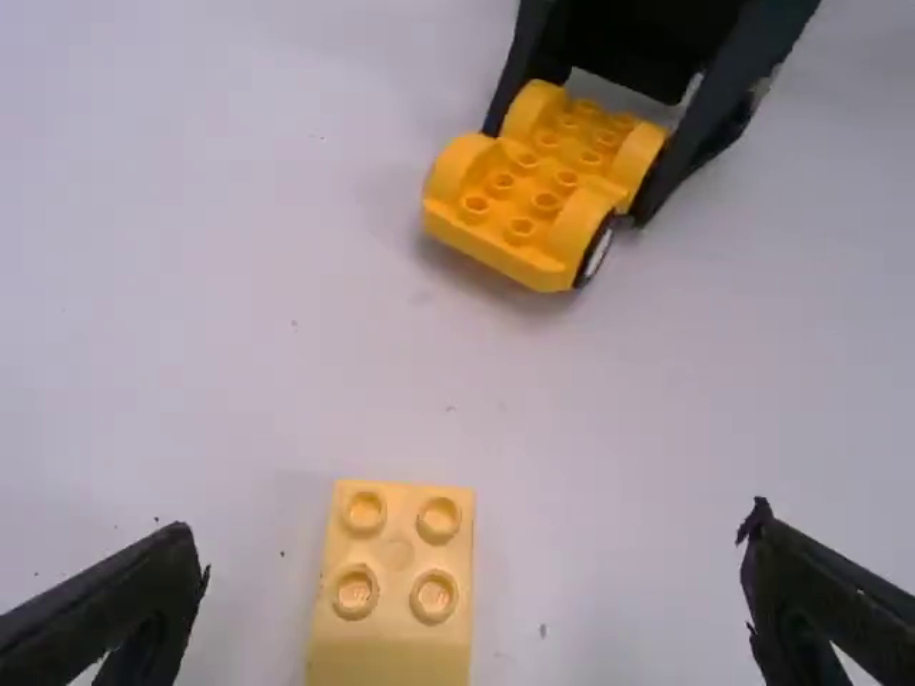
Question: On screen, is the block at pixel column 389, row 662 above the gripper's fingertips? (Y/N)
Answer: N

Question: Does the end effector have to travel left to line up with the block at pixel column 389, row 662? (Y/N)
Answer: Y

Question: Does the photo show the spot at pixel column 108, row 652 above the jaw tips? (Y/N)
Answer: N

